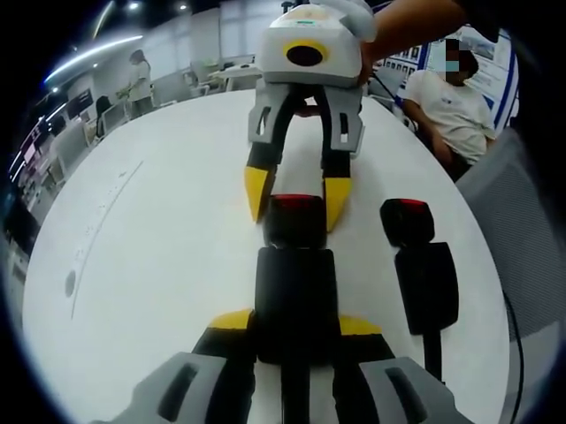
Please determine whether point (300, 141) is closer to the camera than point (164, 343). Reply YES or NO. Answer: NO
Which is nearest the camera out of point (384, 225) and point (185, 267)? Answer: point (185, 267)
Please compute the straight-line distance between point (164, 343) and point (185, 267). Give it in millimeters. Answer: 70
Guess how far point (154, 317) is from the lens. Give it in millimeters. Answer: 112
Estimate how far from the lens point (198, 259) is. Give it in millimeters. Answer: 148
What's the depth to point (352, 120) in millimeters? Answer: 133
